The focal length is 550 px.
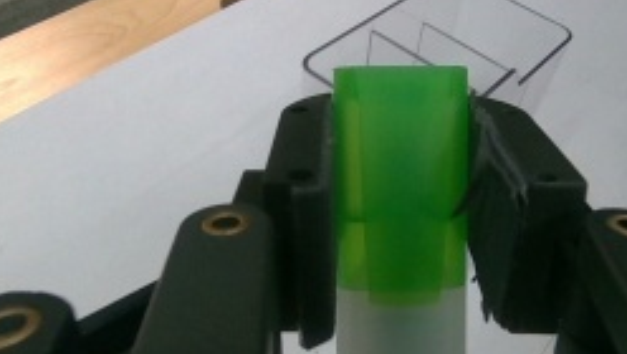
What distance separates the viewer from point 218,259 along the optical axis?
73mm

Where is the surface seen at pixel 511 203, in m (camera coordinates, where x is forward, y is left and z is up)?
(0.081, -0.030, -0.004)

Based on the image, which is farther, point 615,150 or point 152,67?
point 152,67

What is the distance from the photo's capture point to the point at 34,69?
0.383 m

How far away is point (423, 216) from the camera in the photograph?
94mm

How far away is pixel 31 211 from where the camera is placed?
0.937 feet

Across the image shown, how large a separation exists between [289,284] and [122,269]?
0.664 ft

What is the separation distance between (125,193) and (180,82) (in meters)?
0.090

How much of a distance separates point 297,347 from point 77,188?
0.475 ft

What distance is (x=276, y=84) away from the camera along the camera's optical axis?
35.3 centimetres

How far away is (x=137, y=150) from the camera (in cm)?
31.4

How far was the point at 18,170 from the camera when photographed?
11.90 inches

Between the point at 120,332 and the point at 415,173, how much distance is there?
5.2 centimetres

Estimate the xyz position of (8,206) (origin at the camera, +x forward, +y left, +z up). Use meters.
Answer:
(0.288, 0.152, -0.015)

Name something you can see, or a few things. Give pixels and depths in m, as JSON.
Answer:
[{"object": "green-capped highlighter", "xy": [403, 271], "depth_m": 0.094}]

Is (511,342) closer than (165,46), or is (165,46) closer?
(511,342)

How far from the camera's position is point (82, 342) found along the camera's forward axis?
7.0 centimetres

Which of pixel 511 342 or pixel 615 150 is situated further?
pixel 615 150
